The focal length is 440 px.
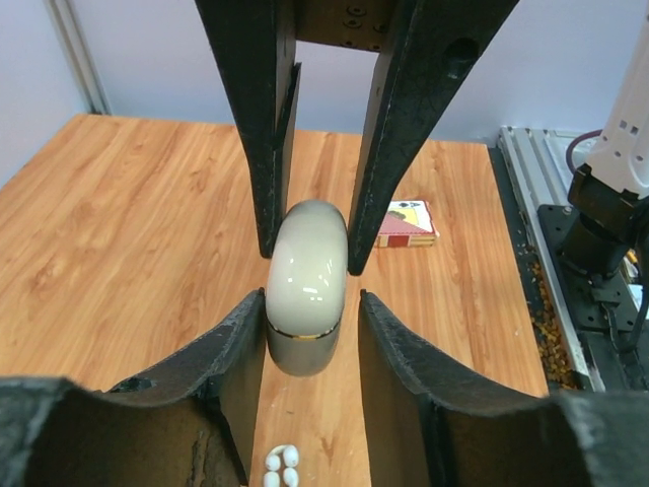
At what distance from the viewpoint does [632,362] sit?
0.438 metres

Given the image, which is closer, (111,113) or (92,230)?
(92,230)

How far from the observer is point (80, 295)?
485mm

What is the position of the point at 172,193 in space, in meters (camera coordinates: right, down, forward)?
(-0.214, -0.071, 0.615)

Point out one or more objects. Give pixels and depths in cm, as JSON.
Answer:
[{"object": "case", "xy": [309, 284], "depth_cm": 11.9}]

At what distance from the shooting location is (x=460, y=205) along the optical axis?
609mm

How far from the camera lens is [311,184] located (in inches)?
25.02

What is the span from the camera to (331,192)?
2.044 feet

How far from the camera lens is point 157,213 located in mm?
584

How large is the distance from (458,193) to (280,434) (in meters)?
0.414

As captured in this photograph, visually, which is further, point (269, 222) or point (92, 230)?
point (92, 230)

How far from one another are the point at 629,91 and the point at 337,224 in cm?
37.0

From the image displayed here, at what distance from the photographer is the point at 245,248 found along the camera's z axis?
1.781ft

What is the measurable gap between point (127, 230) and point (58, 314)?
0.445 ft

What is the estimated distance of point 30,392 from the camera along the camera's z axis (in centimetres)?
3.3

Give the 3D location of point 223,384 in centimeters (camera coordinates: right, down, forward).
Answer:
(-1.8, 2.5, 7.7)

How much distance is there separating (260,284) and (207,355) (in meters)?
0.415

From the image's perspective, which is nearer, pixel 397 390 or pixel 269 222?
pixel 397 390
